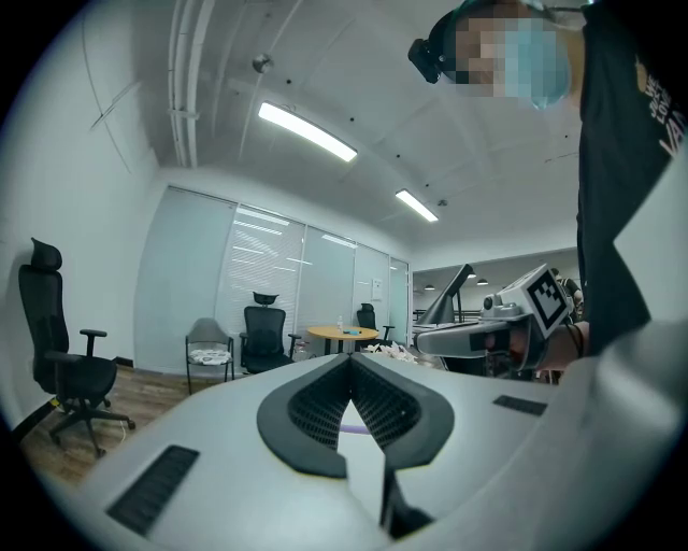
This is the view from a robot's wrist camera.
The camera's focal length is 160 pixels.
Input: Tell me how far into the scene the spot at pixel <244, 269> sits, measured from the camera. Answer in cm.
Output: about 200.6 cm
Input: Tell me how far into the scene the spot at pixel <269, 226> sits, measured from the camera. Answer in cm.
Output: about 226.8 cm
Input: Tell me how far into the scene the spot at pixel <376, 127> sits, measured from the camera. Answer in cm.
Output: about 200.2 cm
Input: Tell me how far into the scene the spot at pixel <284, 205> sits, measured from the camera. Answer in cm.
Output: about 244.7 cm
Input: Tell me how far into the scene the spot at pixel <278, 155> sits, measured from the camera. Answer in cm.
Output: about 240.3 cm
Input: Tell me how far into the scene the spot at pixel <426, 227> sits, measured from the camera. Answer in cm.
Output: about 429.9 cm
